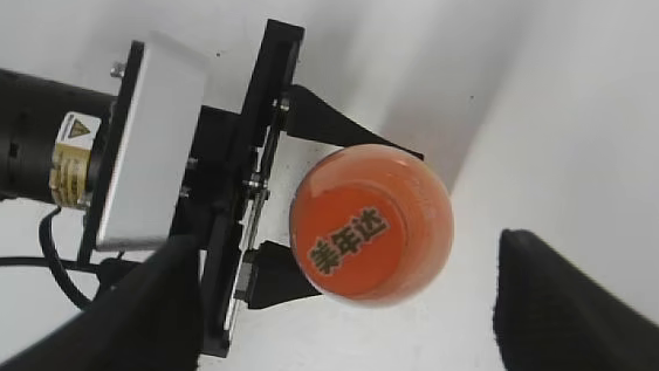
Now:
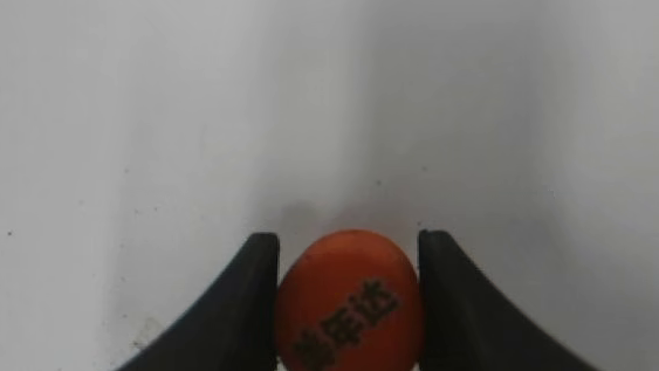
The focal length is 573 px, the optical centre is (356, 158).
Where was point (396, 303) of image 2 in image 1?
moved
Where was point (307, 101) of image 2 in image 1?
[649, 260]
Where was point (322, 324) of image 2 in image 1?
moved
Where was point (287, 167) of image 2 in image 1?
[631, 282]
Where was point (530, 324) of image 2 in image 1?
on the gripper
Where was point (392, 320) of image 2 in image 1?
moved
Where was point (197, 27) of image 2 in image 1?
[615, 214]
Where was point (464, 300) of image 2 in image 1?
on the gripper
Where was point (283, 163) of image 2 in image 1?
[630, 280]
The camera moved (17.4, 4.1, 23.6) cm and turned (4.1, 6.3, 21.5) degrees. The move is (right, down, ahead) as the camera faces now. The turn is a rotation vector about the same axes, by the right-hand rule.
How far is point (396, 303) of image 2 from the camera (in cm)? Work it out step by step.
Same point in image 1: it moved, so can't triangulate
Estimated depth ≈ 10.7 cm
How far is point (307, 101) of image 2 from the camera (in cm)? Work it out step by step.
Same point in image 1: (649, 260)
Lens distortion: small
Without the rotation = (649, 260) rotated by (-4.1, -6.3, -21.5) degrees = (600, 197)
Disparity in x = 600 - 307 = 293 px
Pixels from centre = 600 - 356 = 244 px
Depth = (focal length × move right - pixels from centre × move ahead) / disparity = (573 × 17.4 - 244 × 23.6) / 293 = (9970.2 - 5758.4) / 293 = 4211.8 / 293 = 14.4 cm
